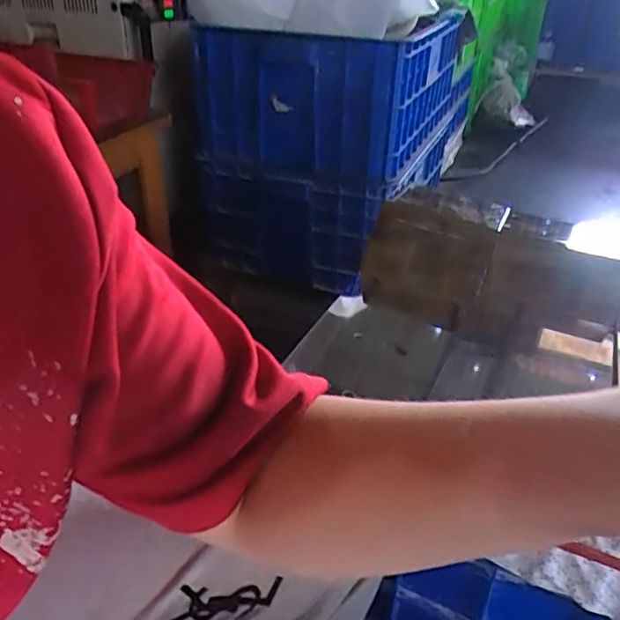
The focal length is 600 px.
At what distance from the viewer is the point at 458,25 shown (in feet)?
4.02

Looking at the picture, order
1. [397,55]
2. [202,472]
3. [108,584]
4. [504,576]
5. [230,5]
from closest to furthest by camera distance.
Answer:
[202,472], [108,584], [504,576], [397,55], [230,5]

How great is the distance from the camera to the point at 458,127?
177.6 centimetres

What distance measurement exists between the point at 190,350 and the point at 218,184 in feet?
3.20

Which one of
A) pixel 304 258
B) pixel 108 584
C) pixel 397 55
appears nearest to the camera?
pixel 108 584

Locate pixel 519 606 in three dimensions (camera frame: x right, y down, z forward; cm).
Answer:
(18.8, 26.6, 54.0)

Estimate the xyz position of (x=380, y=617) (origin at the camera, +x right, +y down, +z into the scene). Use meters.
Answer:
(0.076, 0.330, 0.645)

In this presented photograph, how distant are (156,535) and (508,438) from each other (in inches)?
11.71

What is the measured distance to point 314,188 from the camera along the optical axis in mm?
1104

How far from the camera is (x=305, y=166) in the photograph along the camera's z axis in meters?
1.09

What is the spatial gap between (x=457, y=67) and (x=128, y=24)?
0.73 meters

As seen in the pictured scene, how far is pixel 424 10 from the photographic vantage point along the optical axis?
0.94m

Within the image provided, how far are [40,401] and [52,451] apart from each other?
0.075 ft

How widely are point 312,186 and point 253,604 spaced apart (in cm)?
81.5

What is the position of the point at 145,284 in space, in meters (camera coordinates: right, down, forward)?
(-0.061, -0.009, 0.223)

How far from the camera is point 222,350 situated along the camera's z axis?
256 mm

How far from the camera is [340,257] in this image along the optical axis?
45.04 inches

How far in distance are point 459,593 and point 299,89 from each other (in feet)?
2.62

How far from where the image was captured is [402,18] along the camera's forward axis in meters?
0.95

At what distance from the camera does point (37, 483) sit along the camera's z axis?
223 millimetres

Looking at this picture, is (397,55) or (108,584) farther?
(397,55)

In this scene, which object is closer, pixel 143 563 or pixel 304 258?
pixel 143 563

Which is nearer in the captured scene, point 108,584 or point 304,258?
point 108,584
